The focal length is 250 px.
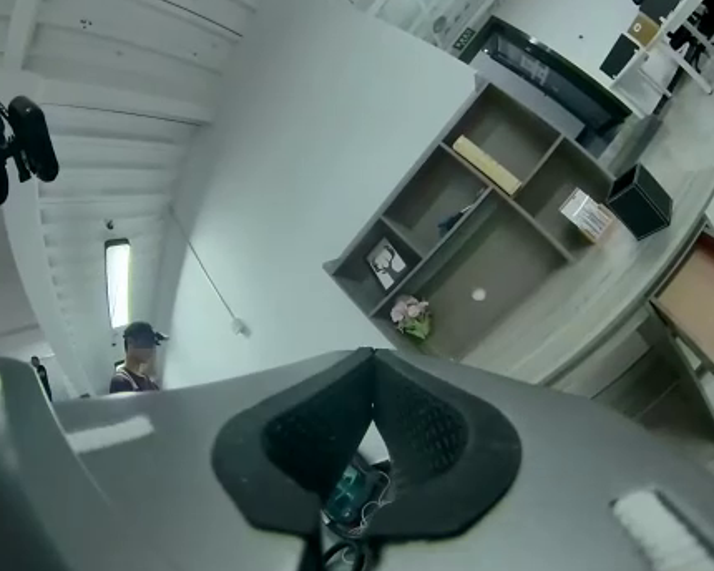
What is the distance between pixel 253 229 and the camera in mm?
1392

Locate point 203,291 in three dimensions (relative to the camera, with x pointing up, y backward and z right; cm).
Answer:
(-9.0, -190.0, -123.0)

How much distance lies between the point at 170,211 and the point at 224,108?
45.59 inches

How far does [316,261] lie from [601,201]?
118.0 centimetres

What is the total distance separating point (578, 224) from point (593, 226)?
44 mm

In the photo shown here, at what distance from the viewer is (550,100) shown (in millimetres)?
2377

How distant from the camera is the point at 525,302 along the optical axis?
28.53 inches

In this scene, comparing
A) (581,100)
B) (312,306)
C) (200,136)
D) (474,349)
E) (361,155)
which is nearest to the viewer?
(474,349)

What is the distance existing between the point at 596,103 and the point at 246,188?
423.9 centimetres

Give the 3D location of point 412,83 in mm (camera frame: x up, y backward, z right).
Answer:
(750, -732, 206)

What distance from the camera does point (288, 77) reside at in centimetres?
98.1

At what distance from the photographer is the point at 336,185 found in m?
1.026

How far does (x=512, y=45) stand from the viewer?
2102mm

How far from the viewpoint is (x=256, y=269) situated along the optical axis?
1468 millimetres

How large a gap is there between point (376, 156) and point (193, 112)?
1294 millimetres

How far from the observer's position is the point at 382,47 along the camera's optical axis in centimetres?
72.7

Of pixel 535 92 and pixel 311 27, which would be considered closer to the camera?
pixel 311 27

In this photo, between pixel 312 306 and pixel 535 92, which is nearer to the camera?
pixel 312 306

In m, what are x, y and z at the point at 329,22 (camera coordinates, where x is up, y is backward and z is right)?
(1.228, -0.783, -0.161)

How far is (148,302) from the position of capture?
263.2 centimetres

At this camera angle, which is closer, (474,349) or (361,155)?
(474,349)

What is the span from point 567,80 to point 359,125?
359.8cm

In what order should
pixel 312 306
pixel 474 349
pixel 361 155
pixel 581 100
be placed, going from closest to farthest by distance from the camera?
1. pixel 474 349
2. pixel 361 155
3. pixel 312 306
4. pixel 581 100
